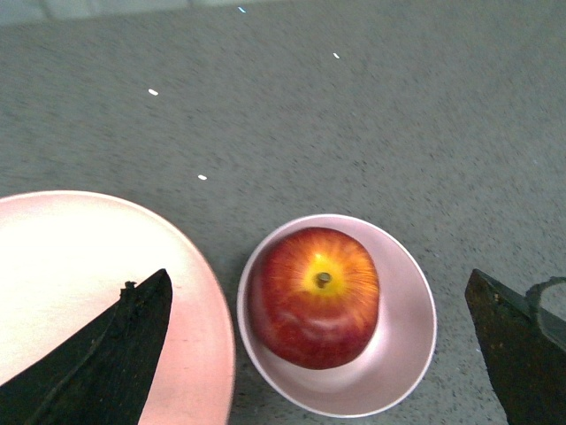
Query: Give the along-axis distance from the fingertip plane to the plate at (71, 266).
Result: That'd be 4.3in.
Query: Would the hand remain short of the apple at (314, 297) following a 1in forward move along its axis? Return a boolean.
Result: True
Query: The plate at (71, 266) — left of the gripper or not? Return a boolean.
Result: True
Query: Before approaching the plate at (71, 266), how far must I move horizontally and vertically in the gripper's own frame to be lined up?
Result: In the gripper frame, pointing the fingers straight at the plate at (71, 266) calls for a shift of 6.0in to the left and 3.1in down.
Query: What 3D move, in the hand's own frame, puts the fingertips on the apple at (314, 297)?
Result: Move the gripper 0.2in to the right, 2.4in down and 2.3in forward.
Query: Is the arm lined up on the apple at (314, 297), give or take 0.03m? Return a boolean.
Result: False
